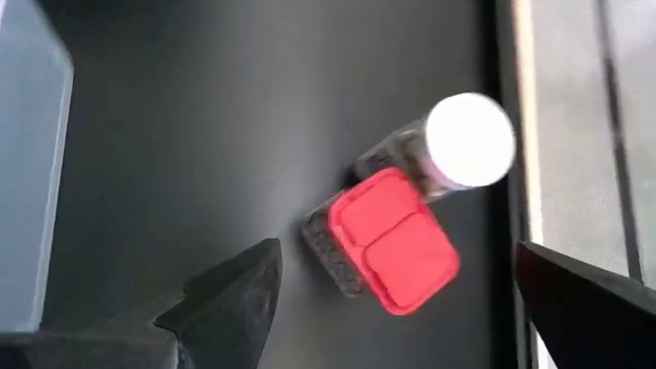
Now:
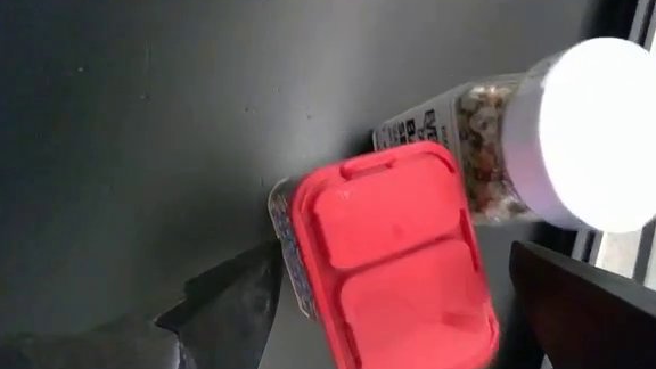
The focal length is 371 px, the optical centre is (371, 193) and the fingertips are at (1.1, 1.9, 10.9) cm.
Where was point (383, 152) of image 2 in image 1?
[365, 180]
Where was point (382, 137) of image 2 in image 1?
[359, 166]
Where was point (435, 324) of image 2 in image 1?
[419, 259]
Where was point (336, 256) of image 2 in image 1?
[358, 240]
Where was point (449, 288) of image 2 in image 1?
[421, 239]
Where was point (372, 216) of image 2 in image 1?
[370, 215]
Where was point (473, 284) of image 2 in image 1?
[435, 233]
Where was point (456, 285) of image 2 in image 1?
[424, 236]
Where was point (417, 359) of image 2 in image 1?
[416, 280]
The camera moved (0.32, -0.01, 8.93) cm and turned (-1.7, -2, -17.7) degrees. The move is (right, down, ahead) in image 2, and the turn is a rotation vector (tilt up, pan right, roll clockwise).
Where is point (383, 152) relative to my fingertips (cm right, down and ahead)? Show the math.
Same point in image 1: (365, 180)
Lens distortion: small
Corrected for the turn = (365, 180) rotated by (1.7, 2, 17.7) degrees = (384, 170)
Shift in y = 170 - 152 = 18 px
Pixels from centre = 170 - 193 = -23 px
Depth = (focal length * move down - pixels from centre * move ahead) / shift = (371 * (-0.01) - (-23) * 8.93) / 18 = (-3.71 - (-205.39)) / 18 = 201.68 / 18 = 11.2 cm
Right of the camera = (x - centre x) * depth / focal length = (383 - 371) * 11.2 / 371 = 0.4 cm
Down from the camera = (y - centre y) * depth / focal length = (152 - 193) * 11.2 / 371 = -1.2 cm
From the fingertips = (right, down, depth) - fingertips = (0.4, -1.2, 11.2) - (1.1, 1.9, 10.9) = (-0.7, -3.1, 0.3) cm
Between the fingers? no
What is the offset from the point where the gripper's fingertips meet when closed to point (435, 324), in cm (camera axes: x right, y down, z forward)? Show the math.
Same point in image 1: (419, 259)
Lens distortion: small
Corrected for the turn = (419, 259) rotated by (1.7, 2, 17.7) degrees = (411, 262)
Shift in y = 262 - 324 = -62 px
Pixels from centre = 262 - 193 = 69 px
Depth = (focal length * move down - pixels from centre * move ahead) / shift = (371 * (-0.01) - 69 * 8.93) / (-62) = (-3.71 - 616.17) / (-62) = -619.88 / (-62) = 10.0 cm
Right of the camera = (x - centre x) * depth / focal length = (435 - 371) * 10.0 / 371 = 1.7 cm
Down from the camera = (y - centre y) * depth / focal length = (324 - 193) * 10.0 / 371 = 3.5 cm
From the fingertips = (right, down, depth) - fingertips = (1.7, 3.5, 10.0) - (1.1, 1.9, 10.9) = (0.6, 1.6, -0.9) cm
Between the fingers? maybe
